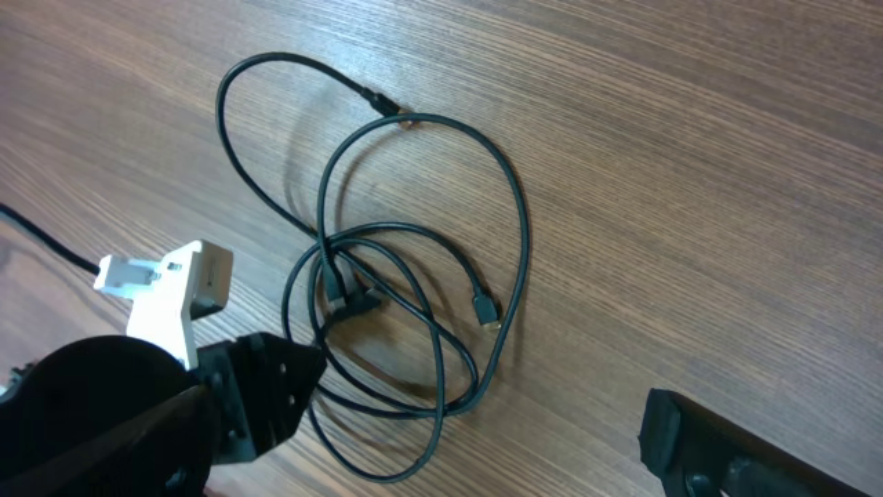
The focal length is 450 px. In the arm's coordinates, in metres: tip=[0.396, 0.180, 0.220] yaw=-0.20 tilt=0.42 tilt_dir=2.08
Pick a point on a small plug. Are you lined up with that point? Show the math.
Small plug: pixel (483, 303)
Going straight down, the gripper lands at: (530, 262)
Offset right in the picture ≈ -0.031 m
Offset up in the picture ≈ -0.031 m
Picture right, in the arm's axes = (cos(yaw), sin(yaw)) = (cos(-0.20), sin(-0.20)) = (0.980, -0.199)
Picture up, in the arm's axes = (-sin(yaw), cos(yaw)) = (0.199, 0.980)
Move = offset right * picture right + offset up * picture up = -0.031 * (0.980, -0.199) + (-0.031) * (0.199, 0.980) = (-0.037, -0.024) m
Goal = tip + move = (0.396, 0.180) + (-0.037, -0.024) = (0.359, 0.156) m
Distance to move = sqrt((-0.037)^2 + (-0.024)^2) = 0.044 m
Lined up (within 0.02 m)? 0.044 >= 0.02, so no
